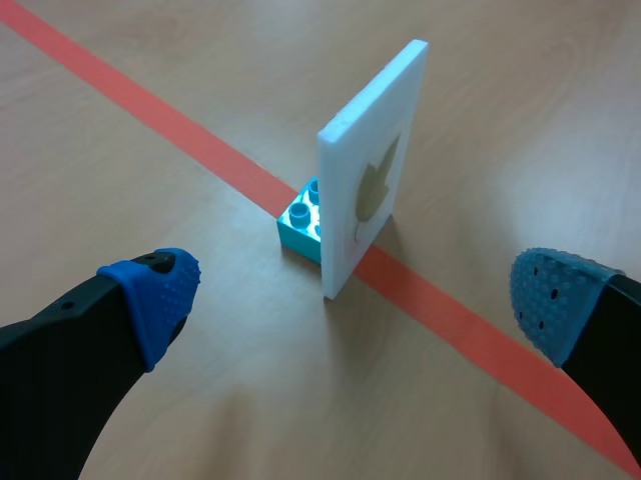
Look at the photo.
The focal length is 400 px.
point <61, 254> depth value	176mm
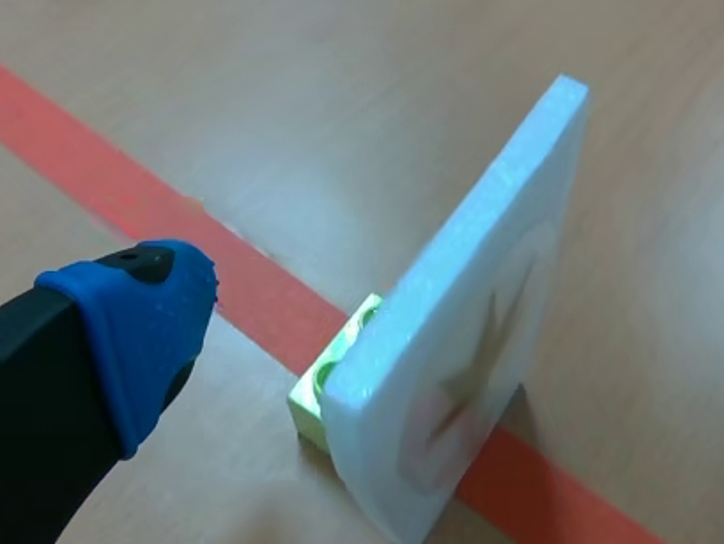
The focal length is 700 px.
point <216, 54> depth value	218mm
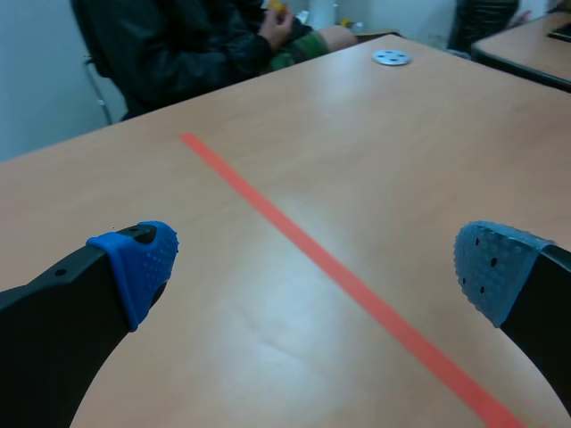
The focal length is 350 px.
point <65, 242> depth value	362mm
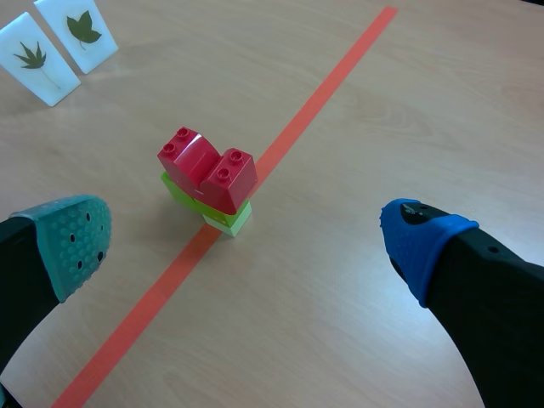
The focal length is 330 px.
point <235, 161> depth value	235mm
